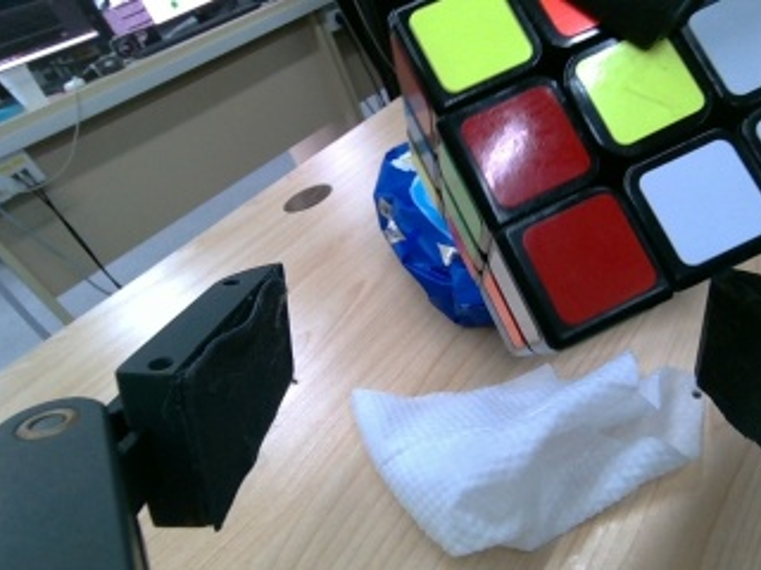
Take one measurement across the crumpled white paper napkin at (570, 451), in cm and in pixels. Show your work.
Actual size ~ 11.9 cm
Endpoints: (384, 478), (699, 434)
Size in the image = sqrt((699 - 384)**2 + (478 - 434)**2) = 318 px
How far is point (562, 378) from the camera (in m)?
0.23
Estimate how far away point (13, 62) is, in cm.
137.1
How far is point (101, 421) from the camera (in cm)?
6.2
